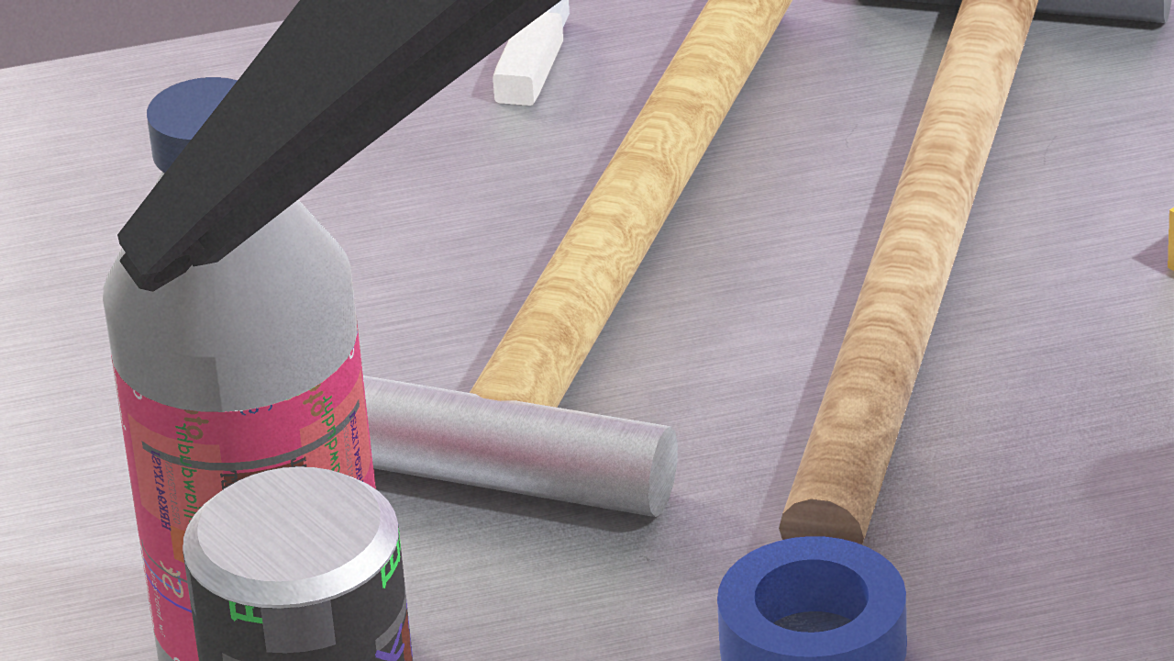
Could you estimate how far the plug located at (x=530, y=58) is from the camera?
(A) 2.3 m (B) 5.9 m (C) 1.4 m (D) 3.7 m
(C)
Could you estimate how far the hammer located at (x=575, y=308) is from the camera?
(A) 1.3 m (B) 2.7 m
(A)
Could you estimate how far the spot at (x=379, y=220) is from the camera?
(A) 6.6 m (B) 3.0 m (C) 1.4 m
(C)
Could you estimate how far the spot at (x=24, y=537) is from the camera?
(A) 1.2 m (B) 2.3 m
(A)
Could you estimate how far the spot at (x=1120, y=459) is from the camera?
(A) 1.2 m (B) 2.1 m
(A)
